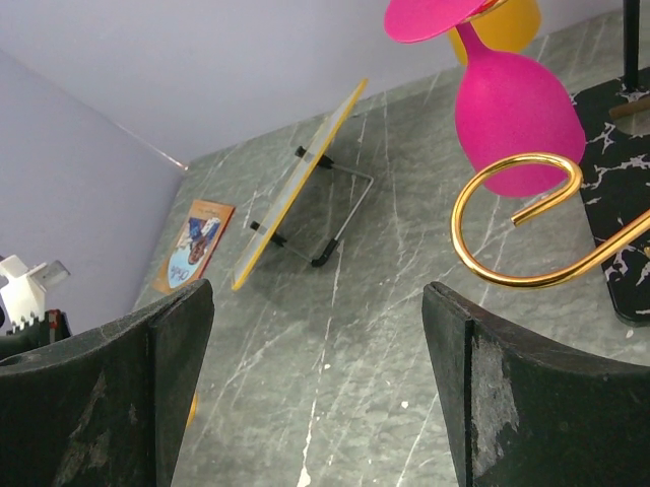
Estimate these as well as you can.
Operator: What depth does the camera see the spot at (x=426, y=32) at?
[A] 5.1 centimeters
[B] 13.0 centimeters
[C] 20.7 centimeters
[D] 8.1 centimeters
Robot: C
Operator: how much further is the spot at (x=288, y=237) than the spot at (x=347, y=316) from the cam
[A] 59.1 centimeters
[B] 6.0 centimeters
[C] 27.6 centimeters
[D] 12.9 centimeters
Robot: D
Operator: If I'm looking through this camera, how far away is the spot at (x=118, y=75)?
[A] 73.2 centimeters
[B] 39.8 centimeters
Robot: A
